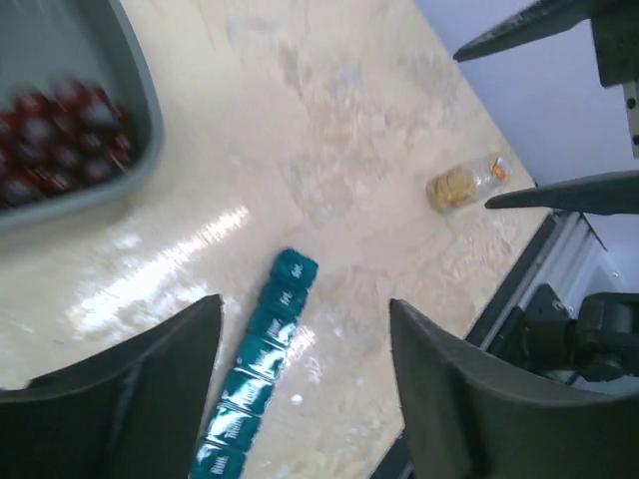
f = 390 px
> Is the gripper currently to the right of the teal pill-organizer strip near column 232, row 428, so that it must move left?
Yes
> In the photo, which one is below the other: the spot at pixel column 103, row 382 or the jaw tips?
The spot at pixel column 103, row 382
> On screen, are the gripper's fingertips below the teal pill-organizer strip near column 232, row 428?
No
